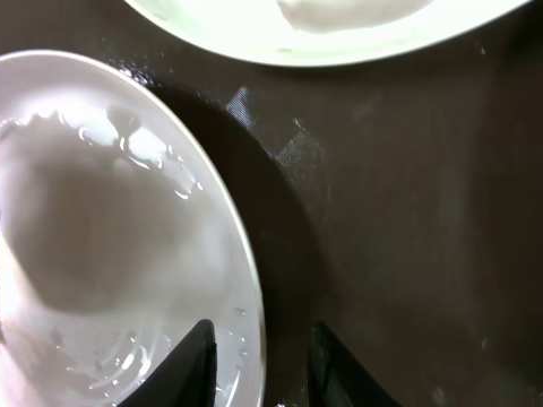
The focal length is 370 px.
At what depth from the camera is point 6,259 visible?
0.520 ft

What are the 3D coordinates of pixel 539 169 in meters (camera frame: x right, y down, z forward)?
(0.071, -0.009, 0.098)

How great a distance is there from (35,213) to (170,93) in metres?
0.079

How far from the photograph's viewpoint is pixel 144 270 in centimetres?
13.5

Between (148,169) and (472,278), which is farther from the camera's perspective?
(148,169)

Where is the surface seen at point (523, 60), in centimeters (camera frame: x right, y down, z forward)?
(6.7, -3.8, 9.8)

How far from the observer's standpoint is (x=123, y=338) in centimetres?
13.9

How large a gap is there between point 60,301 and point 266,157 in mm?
106

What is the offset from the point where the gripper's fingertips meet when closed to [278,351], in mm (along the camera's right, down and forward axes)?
(5, 14, 26)

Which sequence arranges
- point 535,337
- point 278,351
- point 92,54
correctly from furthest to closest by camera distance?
1. point 92,54
2. point 278,351
3. point 535,337

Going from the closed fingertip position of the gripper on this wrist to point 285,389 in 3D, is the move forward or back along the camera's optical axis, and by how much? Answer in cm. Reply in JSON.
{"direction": "forward", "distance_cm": 2.6}

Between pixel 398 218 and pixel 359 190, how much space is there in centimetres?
1.4

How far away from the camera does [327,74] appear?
114 millimetres

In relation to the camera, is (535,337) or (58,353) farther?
(58,353)

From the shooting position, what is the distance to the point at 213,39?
11.7 centimetres

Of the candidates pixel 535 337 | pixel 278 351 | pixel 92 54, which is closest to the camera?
pixel 535 337

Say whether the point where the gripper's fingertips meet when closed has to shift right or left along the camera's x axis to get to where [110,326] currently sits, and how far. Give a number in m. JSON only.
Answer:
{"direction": "left", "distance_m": 0.060}

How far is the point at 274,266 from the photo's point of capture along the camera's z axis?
0.398 feet

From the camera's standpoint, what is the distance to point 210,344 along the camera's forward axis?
0.091 metres

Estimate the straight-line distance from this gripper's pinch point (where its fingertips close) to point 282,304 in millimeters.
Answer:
26

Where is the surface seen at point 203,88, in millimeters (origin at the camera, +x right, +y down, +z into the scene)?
(-24, -40, 128)

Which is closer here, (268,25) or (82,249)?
(268,25)

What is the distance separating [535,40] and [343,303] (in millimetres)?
89

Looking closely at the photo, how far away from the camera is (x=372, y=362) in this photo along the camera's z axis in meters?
0.112

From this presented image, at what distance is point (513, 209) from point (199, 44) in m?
0.104

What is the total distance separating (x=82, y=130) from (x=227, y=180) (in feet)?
0.205

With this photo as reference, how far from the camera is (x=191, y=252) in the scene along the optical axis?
12.8 centimetres
